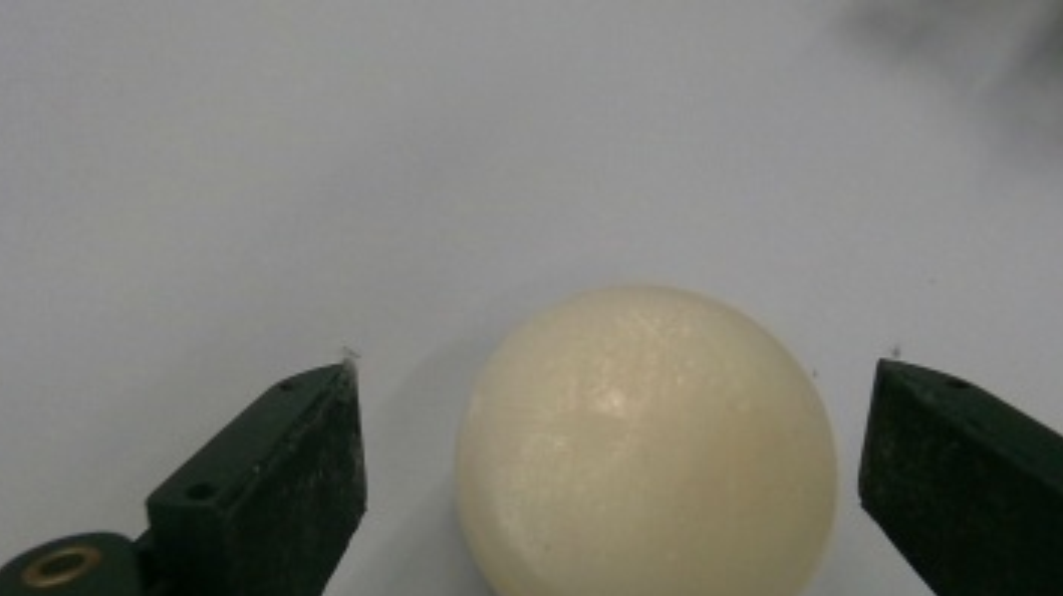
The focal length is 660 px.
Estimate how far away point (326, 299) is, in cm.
15.6
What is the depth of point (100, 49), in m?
0.190
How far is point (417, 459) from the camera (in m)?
0.140
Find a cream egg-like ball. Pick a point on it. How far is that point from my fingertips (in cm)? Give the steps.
Where the fingertips would meet: at (601, 405), depth ≈ 11.4 cm
Cream egg-like ball: at (648, 471), depth ≈ 10.6 cm
Forward = object depth − fingertip depth = 10.6 − 11.4 = -0.8 cm
Right of the fingertips ≈ 0.7 cm
Down from the fingertips ≈ 1.0 cm
Straight-line distance = √(forward² + right² + down²) = √((-0.8)² + 0.7² + 1.0²) = 1.5 cm
